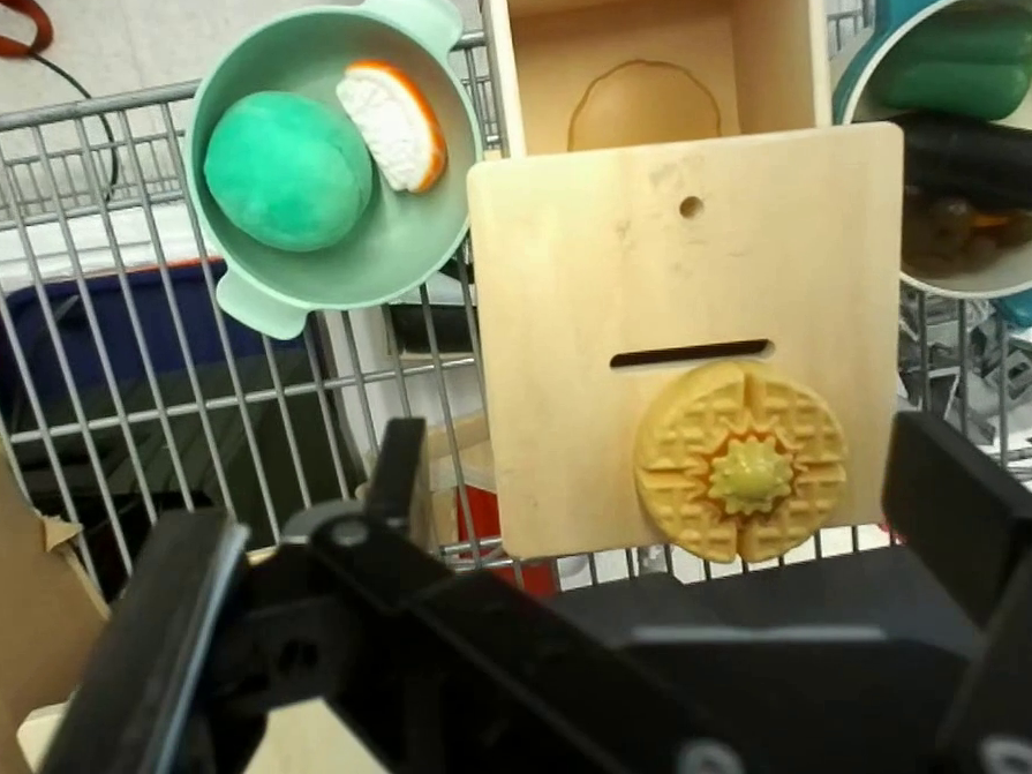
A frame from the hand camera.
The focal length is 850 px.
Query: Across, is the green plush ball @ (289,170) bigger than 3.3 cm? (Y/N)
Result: Y
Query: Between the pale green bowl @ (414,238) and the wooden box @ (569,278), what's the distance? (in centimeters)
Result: Roughly 10.2 cm.
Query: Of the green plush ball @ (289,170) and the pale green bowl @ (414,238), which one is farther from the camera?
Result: The pale green bowl, by depth.
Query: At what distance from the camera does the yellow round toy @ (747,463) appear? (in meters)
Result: 0.289 m, roughly.
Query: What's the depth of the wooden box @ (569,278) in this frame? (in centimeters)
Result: 29.3 cm or so.
